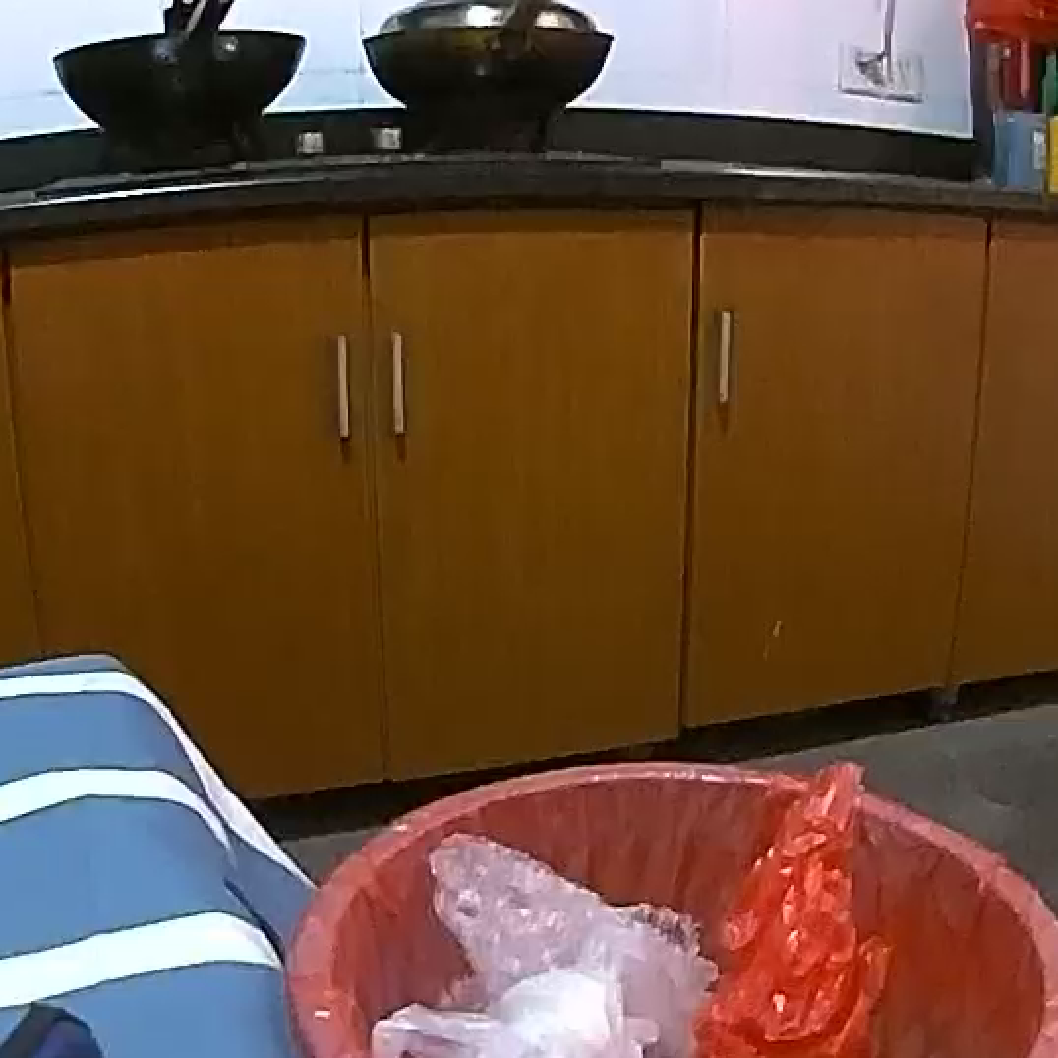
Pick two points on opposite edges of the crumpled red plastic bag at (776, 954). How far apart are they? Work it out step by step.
Real size: about 6.6 cm
Edges: (716, 948), (887, 966)
Size in pixels = sqrt((887 - 716)^2 + (966 - 948)^2) = 172 px
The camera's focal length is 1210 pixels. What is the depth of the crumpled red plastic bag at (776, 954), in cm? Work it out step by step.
Distance from the camera = focal length * real size / size in pixels = 1210 * 6.6 / 172 = 46.4 cm
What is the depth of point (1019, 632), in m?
1.68
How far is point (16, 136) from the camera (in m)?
1.44
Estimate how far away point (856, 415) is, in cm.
145.0
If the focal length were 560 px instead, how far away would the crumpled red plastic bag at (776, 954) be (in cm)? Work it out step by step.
Distance from the camera = focal length * real size / size in pixels = 560 * 6.6 / 172 = 21.5 cm
